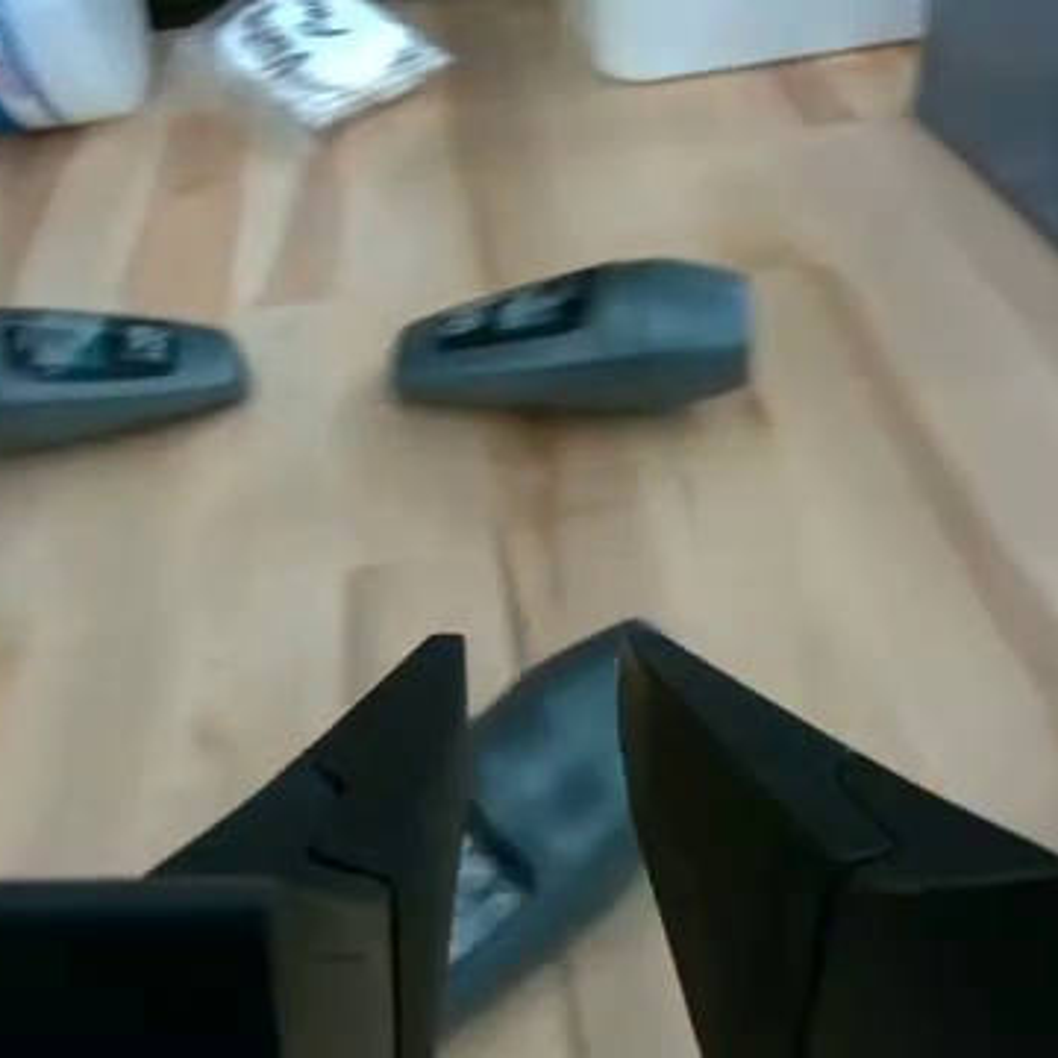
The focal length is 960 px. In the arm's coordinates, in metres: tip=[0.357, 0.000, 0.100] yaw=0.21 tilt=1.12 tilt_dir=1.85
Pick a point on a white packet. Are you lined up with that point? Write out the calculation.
White packet: at (318, 57)
Where the gripper would land if it went straight down: (599, 996)
Gap right in the image ≈ -0.089 m
Gap up in the image ≈ 0.378 m
Image right, in the arm's axes = (cos(yaw), sin(yaw)) = (cos(0.21), sin(0.21)) = (0.978, 0.208)
Image up, in the arm's axes = (-sin(yaw), cos(yaw)) = (-0.208, 0.978)
Move = gap right * image right + gap up * image up = -0.089 * (0.978, 0.208) + 0.378 * (-0.208, 0.978) = (-0.166, 0.351) m
Goal = tip + move = (0.357, 0.000) + (-0.166, 0.351) = (0.191, 0.351) m
Distance to move = sqrt((-0.166)^2 + 0.351^2) = 0.388 m
Lined up (within 0.02 m)? 0.388 >= 0.02, so no
